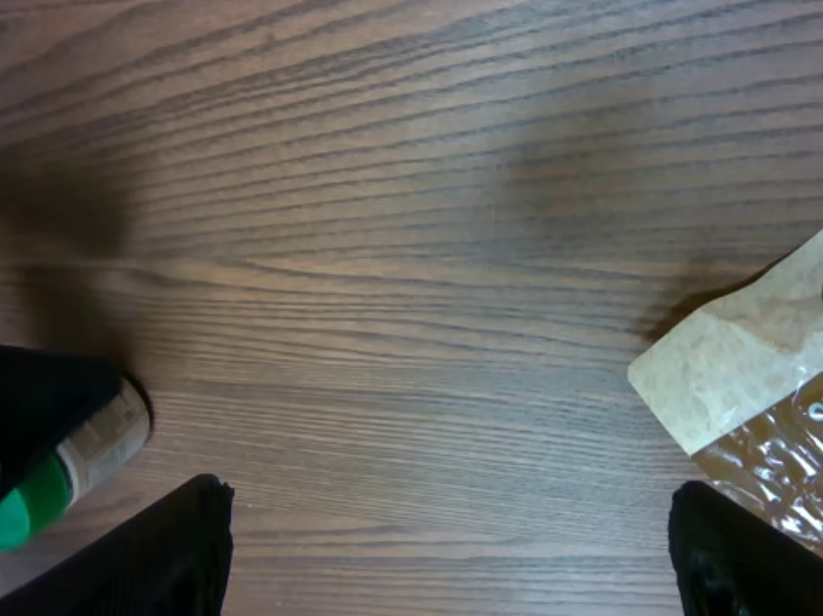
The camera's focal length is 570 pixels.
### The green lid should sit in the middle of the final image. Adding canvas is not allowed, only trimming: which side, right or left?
right

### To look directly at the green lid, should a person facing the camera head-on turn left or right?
right

